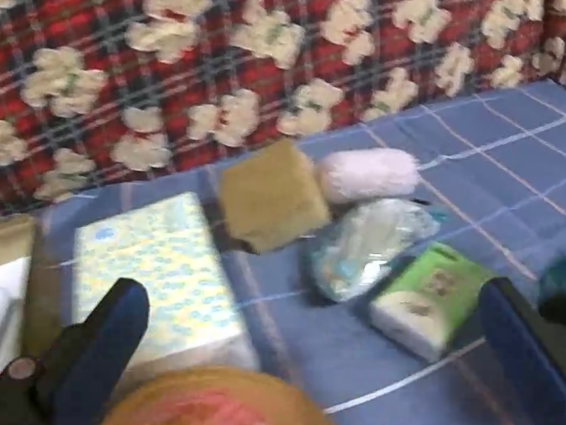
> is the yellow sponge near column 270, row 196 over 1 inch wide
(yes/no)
Yes.
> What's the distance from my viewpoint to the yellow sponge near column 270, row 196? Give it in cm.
The camera is 27.1 centimeters from the yellow sponge near column 270, row 196.
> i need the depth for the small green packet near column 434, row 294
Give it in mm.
223 millimeters or so.
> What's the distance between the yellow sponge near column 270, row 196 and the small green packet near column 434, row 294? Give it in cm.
About 12.5 centimeters.
